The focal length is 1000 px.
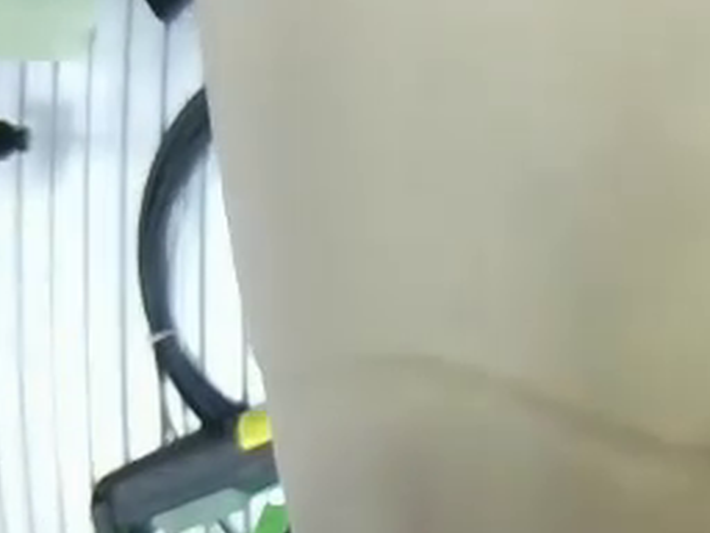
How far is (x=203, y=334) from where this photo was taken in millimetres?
606

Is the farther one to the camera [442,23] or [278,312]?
[278,312]

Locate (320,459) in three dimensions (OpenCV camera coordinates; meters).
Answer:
(-0.004, 0.019, 0.098)

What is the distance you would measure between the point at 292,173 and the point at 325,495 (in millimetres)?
35

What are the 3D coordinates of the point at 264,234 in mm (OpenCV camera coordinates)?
(-8, -3, 89)

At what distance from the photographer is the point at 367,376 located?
0.087 metres

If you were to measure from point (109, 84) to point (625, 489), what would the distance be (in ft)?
1.918

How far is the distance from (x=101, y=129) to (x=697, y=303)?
1.939 ft

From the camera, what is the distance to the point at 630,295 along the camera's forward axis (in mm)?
76

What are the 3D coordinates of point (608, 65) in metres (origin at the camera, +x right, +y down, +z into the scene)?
(0.017, -0.014, 0.067)

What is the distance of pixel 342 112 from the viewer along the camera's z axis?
0.076 meters

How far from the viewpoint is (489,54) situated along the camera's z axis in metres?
0.069

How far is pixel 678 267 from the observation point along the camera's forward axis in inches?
2.93

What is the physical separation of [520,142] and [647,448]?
0.100ft

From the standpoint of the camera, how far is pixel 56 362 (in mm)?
653

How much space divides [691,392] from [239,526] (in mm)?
554

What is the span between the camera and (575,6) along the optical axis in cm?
6.5

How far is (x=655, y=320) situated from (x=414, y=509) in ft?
0.099

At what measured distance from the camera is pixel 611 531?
88 millimetres
